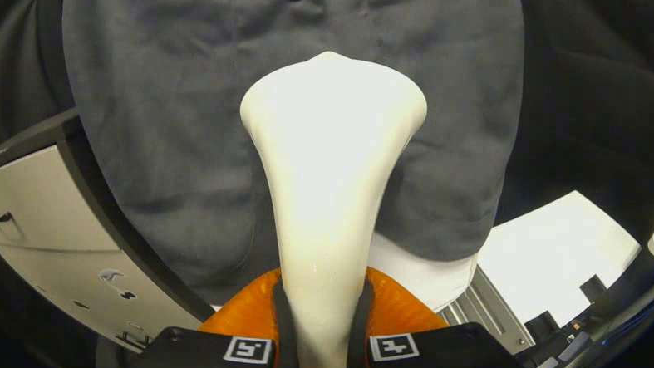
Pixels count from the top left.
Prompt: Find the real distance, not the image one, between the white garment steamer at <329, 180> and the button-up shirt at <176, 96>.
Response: Approximately 6.0 inches.

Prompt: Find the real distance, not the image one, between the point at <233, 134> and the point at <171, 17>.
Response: Approximately 5.3 inches.

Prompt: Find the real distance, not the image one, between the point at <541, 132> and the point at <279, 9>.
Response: Approximately 43.9 inches.

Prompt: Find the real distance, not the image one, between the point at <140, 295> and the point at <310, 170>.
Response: Approximately 13.3 inches.

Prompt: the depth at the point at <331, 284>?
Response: Approximately 4.2 inches.

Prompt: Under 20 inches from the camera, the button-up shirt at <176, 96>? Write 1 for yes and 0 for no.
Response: 1

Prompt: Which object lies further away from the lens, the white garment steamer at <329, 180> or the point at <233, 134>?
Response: The point at <233, 134>.

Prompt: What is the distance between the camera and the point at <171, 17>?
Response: Approximately 5.9 inches.

